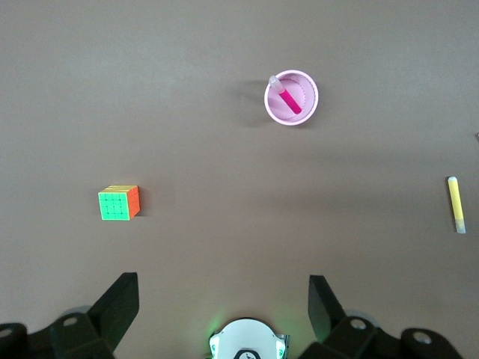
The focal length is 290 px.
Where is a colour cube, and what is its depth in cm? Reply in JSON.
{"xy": [118, 200], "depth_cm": 58.2}
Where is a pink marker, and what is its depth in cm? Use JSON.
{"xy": [275, 82], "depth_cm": 46.3}
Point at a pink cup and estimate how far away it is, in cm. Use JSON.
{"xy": [300, 85], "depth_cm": 54.7}
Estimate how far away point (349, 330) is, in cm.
10.1
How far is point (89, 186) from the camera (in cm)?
63.6
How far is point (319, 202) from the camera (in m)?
0.63
